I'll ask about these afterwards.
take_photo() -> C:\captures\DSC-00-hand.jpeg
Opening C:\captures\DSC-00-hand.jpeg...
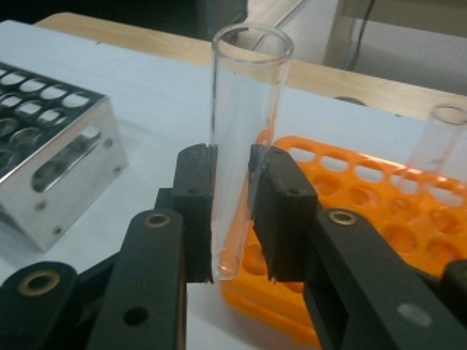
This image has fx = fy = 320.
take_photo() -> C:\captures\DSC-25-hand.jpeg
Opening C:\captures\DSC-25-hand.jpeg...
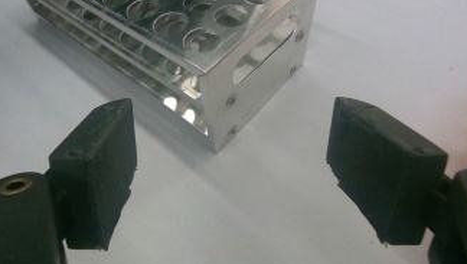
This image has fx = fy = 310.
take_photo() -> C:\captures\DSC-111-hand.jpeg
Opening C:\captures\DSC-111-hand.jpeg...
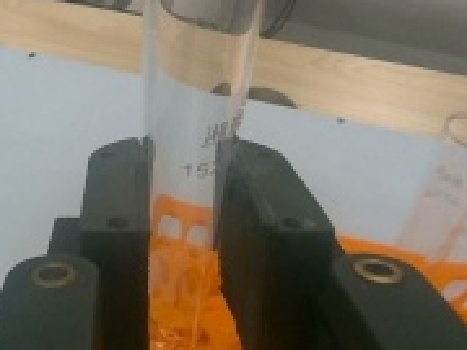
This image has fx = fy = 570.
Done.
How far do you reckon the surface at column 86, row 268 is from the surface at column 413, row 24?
~71.6 in
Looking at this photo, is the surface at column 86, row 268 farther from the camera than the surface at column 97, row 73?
no
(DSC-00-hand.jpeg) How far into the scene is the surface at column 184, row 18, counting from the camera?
~56.6 in
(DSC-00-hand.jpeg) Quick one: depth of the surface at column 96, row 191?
~9.9 in
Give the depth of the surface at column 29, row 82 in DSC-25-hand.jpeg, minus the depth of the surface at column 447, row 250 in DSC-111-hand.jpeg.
2.9 in
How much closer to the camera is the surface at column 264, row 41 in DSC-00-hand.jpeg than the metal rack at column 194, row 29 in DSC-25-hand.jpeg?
3.4 in
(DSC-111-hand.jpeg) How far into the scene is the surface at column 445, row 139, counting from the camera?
~6.5 in
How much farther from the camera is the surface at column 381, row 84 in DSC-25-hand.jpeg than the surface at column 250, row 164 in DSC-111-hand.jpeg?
5.4 in
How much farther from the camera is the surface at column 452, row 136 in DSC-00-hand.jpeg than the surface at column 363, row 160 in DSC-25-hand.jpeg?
2.5 in
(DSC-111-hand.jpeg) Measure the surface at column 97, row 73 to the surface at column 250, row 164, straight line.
~11.1 in
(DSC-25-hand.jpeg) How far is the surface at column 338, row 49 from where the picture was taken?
~10.0 in
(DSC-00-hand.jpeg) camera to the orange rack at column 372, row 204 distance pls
~7.8 in
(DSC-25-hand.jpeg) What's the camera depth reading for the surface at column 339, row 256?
~6.6 in
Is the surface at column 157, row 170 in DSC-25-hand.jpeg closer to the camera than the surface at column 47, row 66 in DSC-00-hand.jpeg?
yes
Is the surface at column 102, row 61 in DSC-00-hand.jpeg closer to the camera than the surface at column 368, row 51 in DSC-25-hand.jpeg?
no
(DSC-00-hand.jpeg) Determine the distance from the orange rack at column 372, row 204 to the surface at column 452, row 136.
~2.4 in
